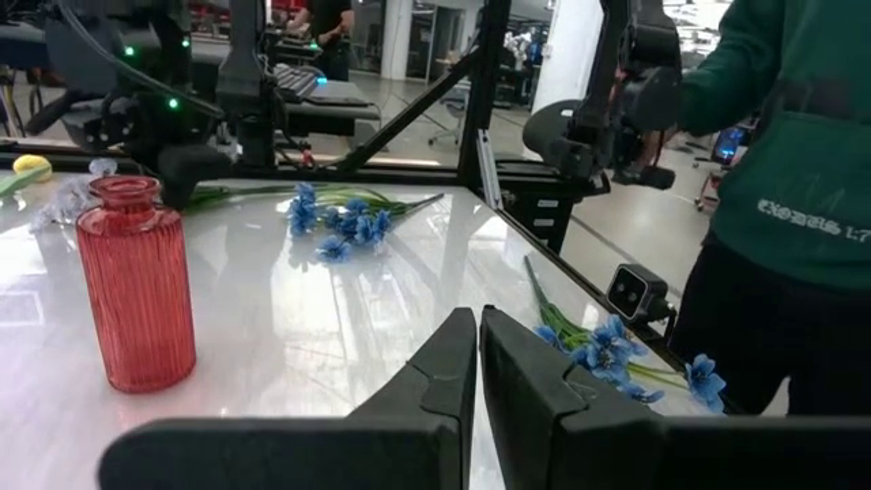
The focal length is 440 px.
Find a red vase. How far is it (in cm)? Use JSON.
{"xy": [128, 230], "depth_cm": 24.2}
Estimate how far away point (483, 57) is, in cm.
71.6
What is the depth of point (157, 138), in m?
0.43
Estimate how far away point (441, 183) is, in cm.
79.9
